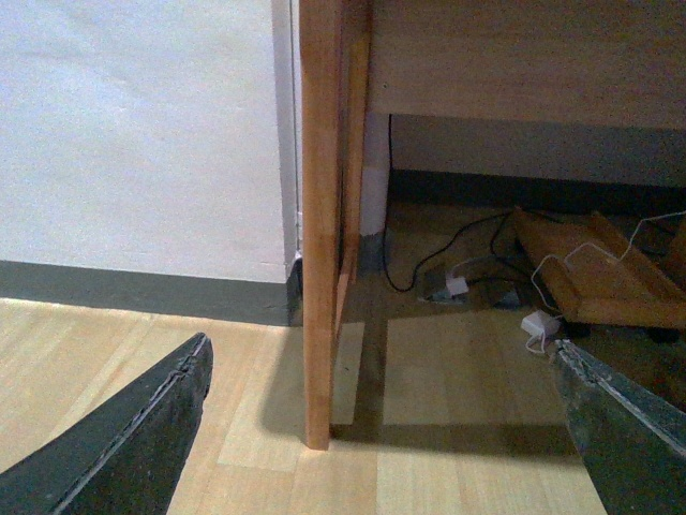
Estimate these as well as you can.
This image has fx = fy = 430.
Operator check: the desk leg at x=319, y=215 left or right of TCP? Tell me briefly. Left!
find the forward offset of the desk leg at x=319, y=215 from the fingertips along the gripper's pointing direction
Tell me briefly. 14 inches forward.
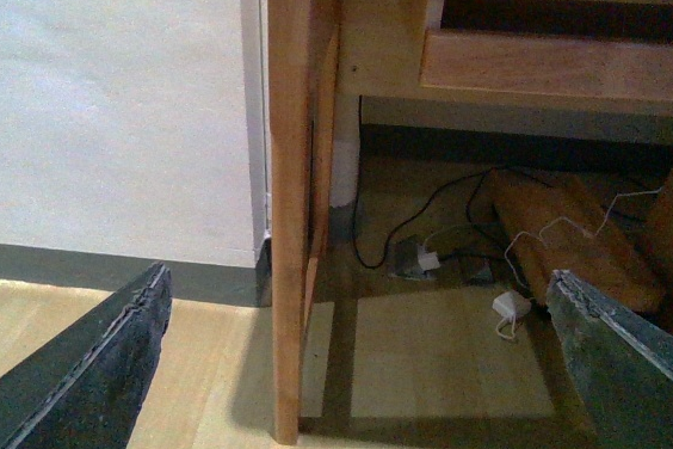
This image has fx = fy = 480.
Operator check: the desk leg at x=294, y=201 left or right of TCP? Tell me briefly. Left!
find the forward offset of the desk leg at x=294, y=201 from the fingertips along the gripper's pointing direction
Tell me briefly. 14 inches forward.
